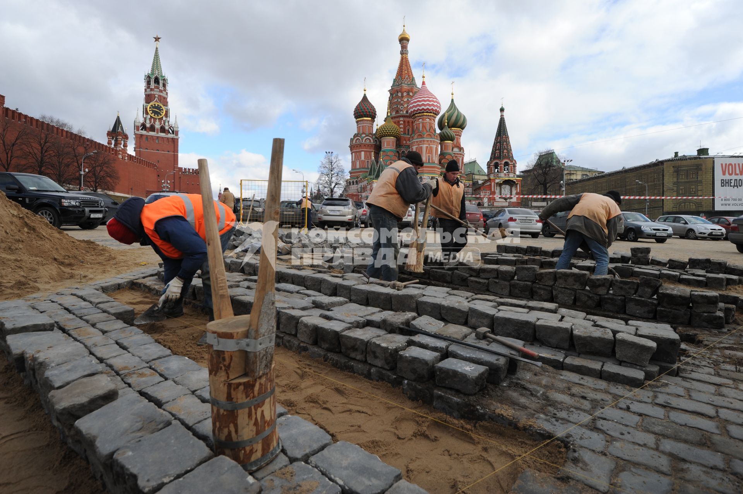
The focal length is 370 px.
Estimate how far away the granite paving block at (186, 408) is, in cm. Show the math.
Endpoints: (162, 407), (210, 415)
Actual size: about 25.1 cm
Apparent size = sqrt((210 - 162)^2 + (415 - 407)^2) = 49 px
Depth = focal length * actual size / apparent size = 370 * 25.1 / 49 = 189.5 cm
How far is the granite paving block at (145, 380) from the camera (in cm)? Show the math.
Endpoints: (121, 376), (164, 380)
Actual size: about 26.3 cm
Apparent size = sqrt((164 - 121)^2 + (380 - 376)^2) = 43 px
Depth = focal length * actual size / apparent size = 370 * 26.3 / 43 = 226.3 cm
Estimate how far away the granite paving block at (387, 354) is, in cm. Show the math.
Endpoints: (367, 346), (407, 346)
Actual size: about 29.6 cm
Apparent size = 407 - 367 = 40 px
Depth = focal length * actual size / apparent size = 370 * 29.6 / 40 = 273.8 cm
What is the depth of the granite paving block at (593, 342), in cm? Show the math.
Endpoints: (572, 338), (614, 342)
Actual size: about 32.4 cm
Apparent size = sqrt((614 - 572)^2 + (342 - 338)^2) = 42 px
Depth = focal length * actual size / apparent size = 370 * 32.4 / 42 = 285.4 cm
